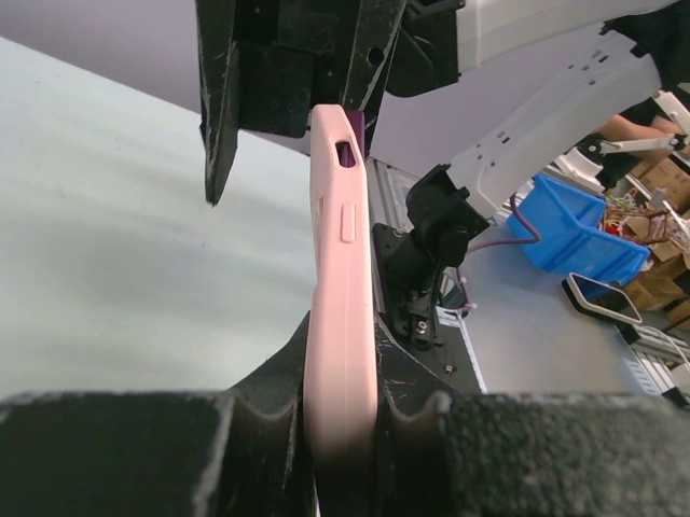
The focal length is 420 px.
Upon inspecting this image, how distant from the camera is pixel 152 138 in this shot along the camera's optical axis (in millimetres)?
531

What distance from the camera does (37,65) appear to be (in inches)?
20.87

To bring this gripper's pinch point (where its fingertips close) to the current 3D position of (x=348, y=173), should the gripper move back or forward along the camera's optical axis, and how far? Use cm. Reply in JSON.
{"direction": "back", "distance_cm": 3.4}

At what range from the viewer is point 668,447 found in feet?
0.103

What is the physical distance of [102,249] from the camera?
0.380m

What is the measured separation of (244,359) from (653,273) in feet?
12.894

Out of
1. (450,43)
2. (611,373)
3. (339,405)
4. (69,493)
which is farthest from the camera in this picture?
(611,373)

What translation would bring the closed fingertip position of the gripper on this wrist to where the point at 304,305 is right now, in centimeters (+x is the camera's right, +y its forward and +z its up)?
(-4.5, 29.5, -2.8)

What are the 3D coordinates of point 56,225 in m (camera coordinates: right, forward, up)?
(-0.263, 0.375, 0.033)

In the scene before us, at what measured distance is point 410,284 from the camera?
20.29 inches

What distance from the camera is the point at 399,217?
668 mm

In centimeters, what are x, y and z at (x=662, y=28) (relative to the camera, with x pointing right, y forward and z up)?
(25.4, 33.8, 18.9)

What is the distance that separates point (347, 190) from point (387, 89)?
0.229 m

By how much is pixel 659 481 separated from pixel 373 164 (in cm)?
75.8

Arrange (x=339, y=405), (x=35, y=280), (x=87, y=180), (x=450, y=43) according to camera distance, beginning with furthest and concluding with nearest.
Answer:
(x=87, y=180) → (x=35, y=280) → (x=450, y=43) → (x=339, y=405)

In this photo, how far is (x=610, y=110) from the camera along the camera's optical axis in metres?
0.376

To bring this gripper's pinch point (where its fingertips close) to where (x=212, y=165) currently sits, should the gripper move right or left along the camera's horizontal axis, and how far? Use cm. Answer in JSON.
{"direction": "left", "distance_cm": 6.0}

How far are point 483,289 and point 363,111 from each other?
0.476 m

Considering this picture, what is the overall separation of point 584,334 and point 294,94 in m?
0.643

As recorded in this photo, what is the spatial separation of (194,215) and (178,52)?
12.09 inches

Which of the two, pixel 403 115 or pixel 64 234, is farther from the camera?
pixel 403 115

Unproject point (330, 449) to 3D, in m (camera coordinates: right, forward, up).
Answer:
(-0.003, 0.071, -0.032)

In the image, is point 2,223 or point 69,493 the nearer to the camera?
point 69,493

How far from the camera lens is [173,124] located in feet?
1.885

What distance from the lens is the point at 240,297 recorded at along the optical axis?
413 mm

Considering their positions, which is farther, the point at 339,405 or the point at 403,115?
the point at 403,115

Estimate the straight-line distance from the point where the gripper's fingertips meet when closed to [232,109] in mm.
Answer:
124
